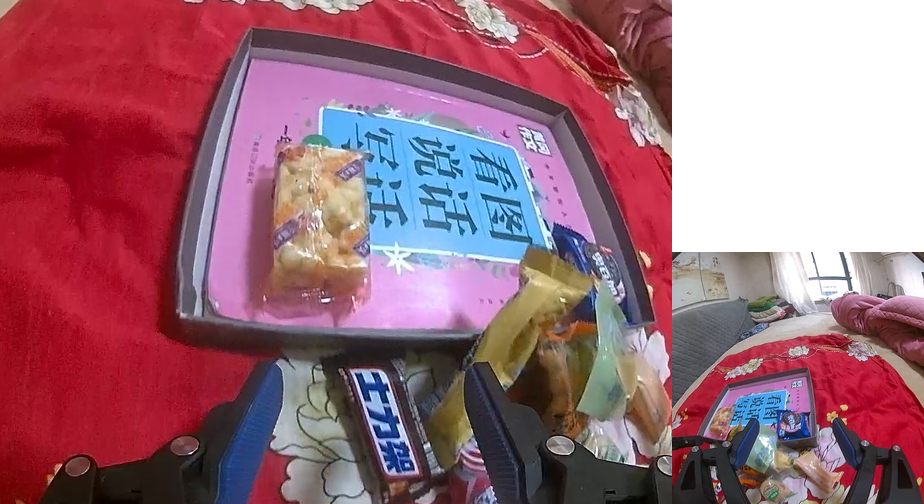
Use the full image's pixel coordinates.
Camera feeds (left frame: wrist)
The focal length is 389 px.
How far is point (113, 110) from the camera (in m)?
0.184
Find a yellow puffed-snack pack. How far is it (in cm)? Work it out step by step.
Location: (319, 225)
Opposite edges: (273, 216), (368, 222)
Span in pixels = √((368 − 273)² + (222 − 216)²) = 95 px
Actual span ≈ 4.5 cm
Depth = focal length × actual span / span in pixels = 389 × 4.5 / 95 = 18.4 cm
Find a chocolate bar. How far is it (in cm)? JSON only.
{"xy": [385, 420], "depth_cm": 16.6}
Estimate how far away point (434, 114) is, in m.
0.293
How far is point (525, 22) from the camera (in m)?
0.446
